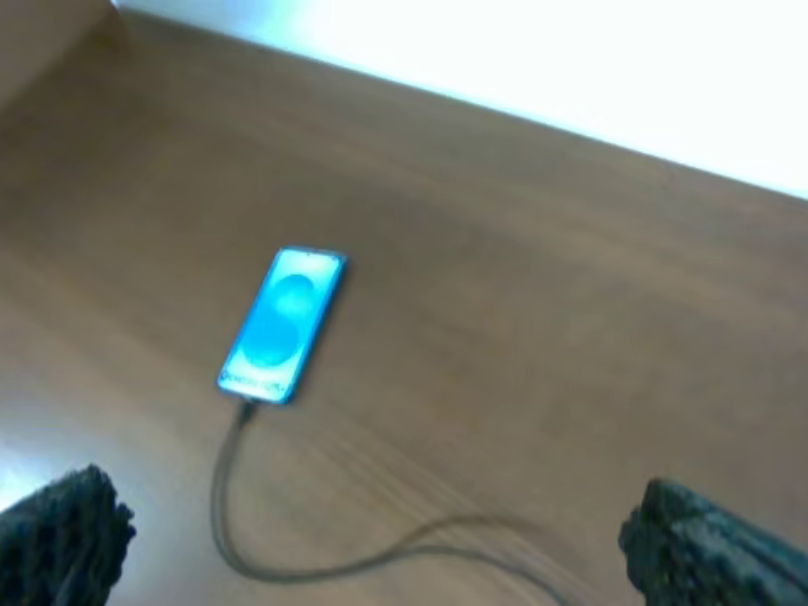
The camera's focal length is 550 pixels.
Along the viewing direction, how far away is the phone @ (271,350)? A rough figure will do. approximately 0.51 m
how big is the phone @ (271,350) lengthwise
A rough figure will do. approximately 0.16 m
